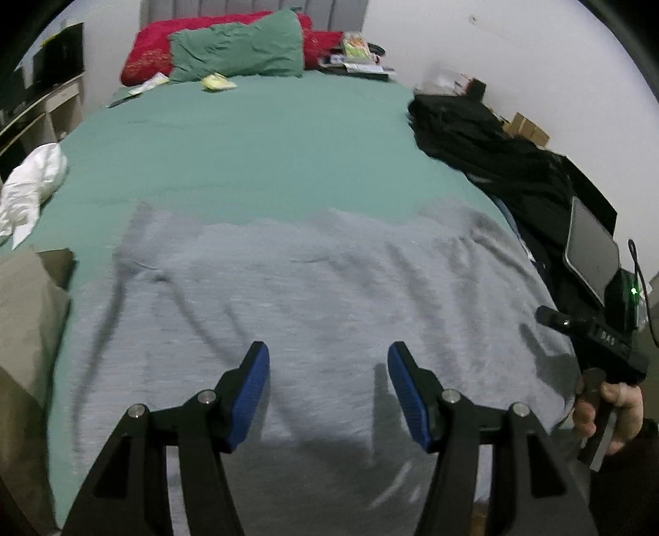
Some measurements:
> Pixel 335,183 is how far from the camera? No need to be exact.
35cm
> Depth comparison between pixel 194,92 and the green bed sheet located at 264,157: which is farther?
pixel 194,92
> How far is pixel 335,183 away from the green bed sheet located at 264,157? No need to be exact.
13cm
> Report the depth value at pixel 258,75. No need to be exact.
74cm
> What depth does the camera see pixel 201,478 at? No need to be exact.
4cm
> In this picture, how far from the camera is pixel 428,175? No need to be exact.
43cm
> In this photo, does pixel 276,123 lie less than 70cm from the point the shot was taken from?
yes
